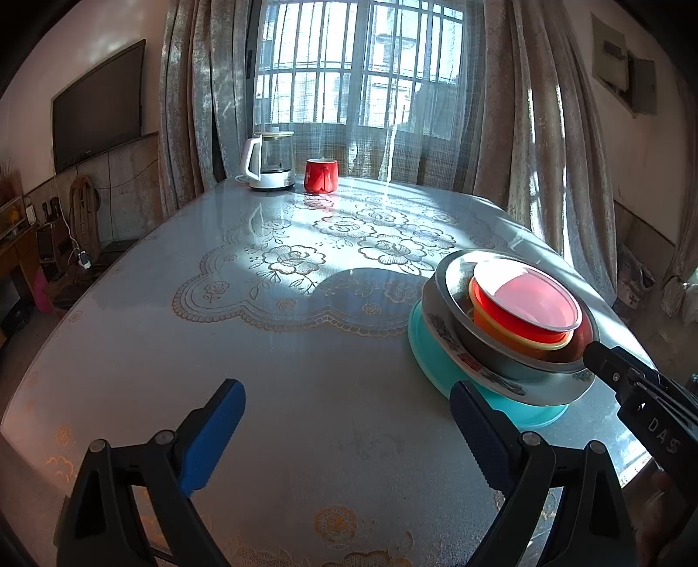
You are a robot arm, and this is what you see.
true distance point column 176, row 192 to point column 504, row 148: 1526 mm
point column 176, row 192 depth from viewpoint: 1047 mm
depth to point column 518, row 251: 494 mm
nearest pick (point column 353, row 183, point column 405, row 300): Point column 405, row 300
